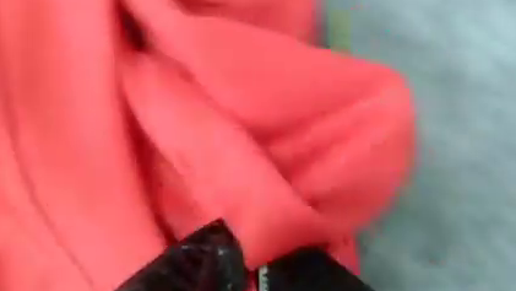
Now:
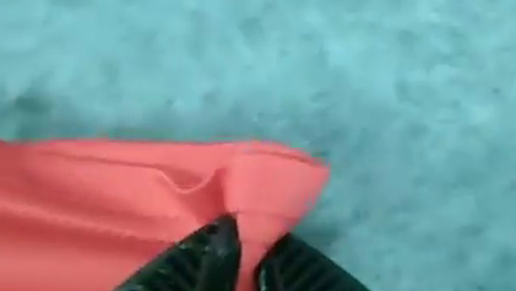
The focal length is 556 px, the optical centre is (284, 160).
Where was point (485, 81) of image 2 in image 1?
out of view
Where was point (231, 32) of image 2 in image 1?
out of view
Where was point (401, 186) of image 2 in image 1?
out of view
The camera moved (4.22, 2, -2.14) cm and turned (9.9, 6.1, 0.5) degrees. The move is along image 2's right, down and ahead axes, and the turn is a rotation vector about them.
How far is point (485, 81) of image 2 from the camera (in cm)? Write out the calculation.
Same point in image 1: out of view, so can't triangulate
Depth ≈ 15.6 cm
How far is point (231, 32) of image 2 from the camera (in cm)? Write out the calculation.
Same point in image 1: out of view, so can't triangulate
Depth ≈ 14.5 cm
